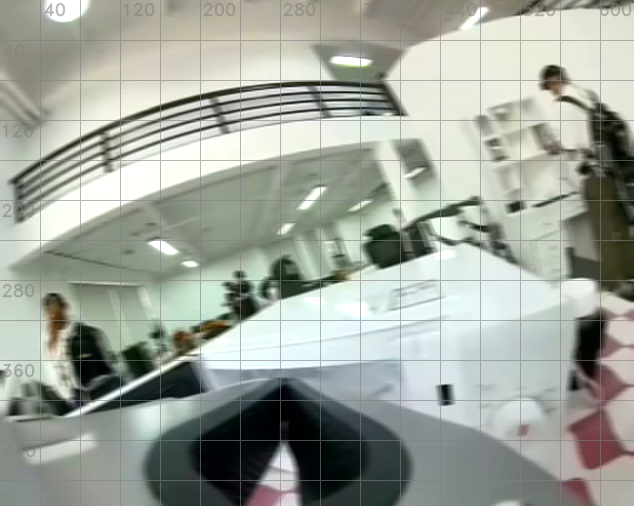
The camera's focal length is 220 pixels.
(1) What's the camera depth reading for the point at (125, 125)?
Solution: 195 centimeters
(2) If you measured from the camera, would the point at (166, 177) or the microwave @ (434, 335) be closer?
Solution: The microwave @ (434, 335)
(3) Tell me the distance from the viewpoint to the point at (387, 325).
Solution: 16 centimeters
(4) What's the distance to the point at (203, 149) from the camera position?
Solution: 217 centimeters
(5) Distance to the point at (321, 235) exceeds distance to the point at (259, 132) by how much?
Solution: 225 centimeters
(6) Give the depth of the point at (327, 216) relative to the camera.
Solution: 463 centimeters
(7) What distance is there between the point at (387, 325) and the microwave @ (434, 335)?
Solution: 4 centimeters
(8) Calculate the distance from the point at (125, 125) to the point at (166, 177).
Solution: 113 centimeters
